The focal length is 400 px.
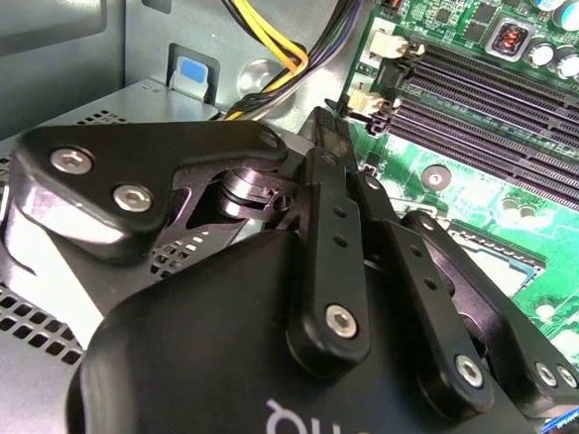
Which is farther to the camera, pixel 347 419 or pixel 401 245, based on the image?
pixel 401 245

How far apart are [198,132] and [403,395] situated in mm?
77

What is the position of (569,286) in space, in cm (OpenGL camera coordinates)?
(12.3, -3.1, -17.1)

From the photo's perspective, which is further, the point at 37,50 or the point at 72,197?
the point at 37,50

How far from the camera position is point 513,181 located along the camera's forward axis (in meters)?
0.149

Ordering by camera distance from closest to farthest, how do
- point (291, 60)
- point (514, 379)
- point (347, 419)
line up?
point (347, 419) < point (514, 379) < point (291, 60)

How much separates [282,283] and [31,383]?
0.177 ft

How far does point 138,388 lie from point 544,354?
0.092m

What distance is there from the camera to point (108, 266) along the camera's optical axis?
72 mm

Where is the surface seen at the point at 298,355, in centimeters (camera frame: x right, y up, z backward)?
(0.2, -2.3, -6.5)

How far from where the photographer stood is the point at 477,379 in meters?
0.071

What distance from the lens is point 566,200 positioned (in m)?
0.145

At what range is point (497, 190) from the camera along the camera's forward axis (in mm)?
158

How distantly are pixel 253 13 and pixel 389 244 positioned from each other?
7.1 cm

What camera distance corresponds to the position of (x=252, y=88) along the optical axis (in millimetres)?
181

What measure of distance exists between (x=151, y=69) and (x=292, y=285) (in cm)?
15.8

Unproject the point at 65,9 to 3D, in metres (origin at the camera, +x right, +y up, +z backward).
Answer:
(-0.087, 0.081, -0.150)

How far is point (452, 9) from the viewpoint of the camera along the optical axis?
129mm

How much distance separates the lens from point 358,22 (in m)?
0.144

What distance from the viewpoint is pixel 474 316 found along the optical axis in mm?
106

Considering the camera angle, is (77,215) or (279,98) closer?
(77,215)

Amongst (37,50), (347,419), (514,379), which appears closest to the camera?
(347,419)

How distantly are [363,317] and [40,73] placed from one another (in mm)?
161
